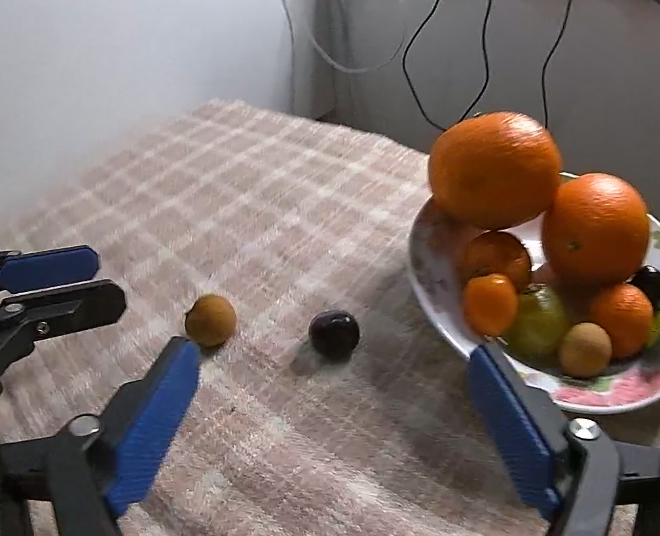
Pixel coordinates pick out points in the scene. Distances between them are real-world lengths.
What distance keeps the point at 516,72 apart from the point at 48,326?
1.849ft

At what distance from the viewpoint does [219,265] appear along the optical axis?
0.831ft

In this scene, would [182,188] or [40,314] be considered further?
[182,188]

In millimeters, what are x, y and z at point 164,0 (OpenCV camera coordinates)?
(-198, -310, 370)

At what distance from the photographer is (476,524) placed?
133mm

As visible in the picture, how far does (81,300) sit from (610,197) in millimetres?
245

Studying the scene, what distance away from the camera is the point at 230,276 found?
0.804 feet

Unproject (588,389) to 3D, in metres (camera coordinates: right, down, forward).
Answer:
(0.112, 0.055, 0.145)

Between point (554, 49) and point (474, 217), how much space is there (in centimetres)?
39.0

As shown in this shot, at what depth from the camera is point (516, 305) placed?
0.168m

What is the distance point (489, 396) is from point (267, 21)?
582 millimetres

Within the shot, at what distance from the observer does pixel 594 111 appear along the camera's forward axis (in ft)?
1.395

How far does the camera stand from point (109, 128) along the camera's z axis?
395mm

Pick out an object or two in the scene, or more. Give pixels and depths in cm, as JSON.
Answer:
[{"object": "plum", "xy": [334, 334], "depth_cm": 19.2}, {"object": "small orange fruit", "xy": [210, 319], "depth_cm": 19.8}]

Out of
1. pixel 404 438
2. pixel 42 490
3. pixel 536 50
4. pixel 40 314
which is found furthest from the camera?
pixel 536 50

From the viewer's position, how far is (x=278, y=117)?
401mm

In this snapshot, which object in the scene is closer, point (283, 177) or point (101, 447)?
point (101, 447)

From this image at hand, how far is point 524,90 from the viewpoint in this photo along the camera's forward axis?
467mm
